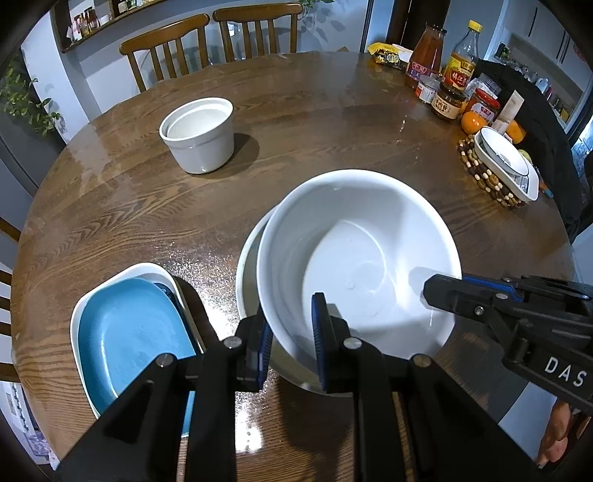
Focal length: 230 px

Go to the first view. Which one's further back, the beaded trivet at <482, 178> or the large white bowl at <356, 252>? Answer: The beaded trivet
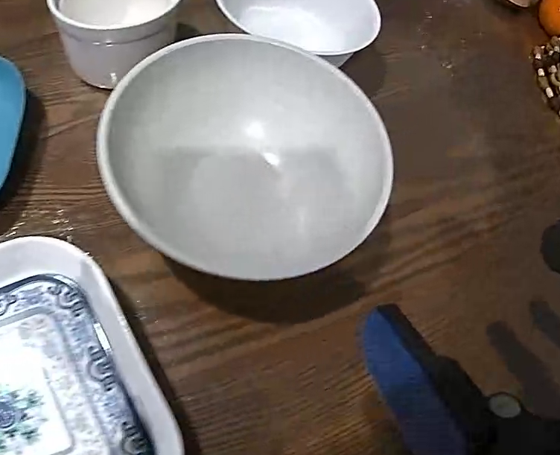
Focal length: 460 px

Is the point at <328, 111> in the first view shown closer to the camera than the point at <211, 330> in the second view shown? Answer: No
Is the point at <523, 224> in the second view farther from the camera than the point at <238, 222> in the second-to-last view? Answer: Yes
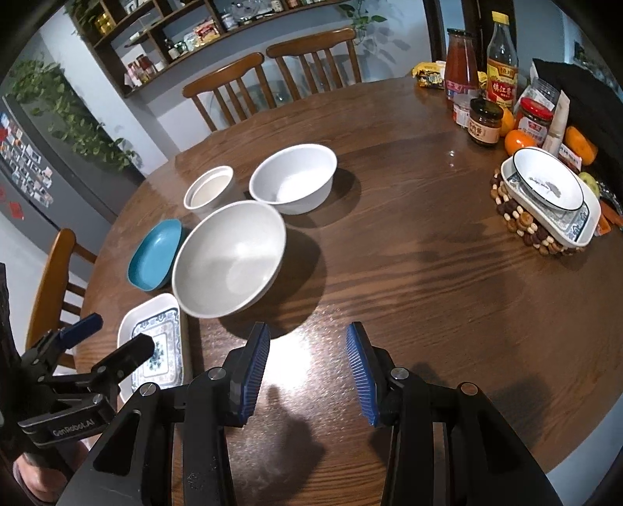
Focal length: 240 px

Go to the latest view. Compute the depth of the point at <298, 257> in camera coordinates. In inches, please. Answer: ~11 inches
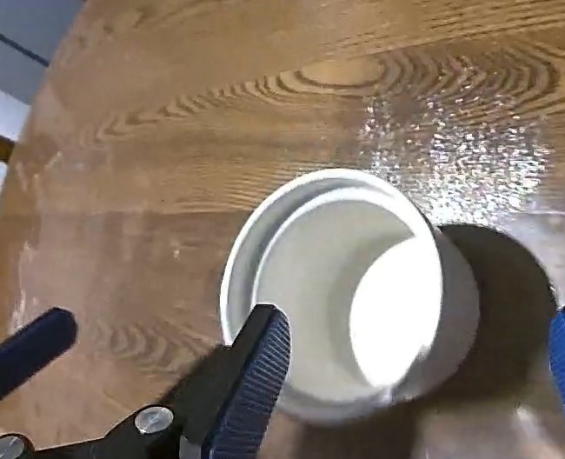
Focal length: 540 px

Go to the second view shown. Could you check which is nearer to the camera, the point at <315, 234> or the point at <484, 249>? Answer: The point at <315, 234>
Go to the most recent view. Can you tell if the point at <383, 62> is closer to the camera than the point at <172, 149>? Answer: Yes
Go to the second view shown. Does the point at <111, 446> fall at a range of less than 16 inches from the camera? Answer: Yes
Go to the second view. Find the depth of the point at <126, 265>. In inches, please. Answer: ~9 inches
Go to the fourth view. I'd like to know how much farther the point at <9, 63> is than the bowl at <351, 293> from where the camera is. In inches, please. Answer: ~48 inches
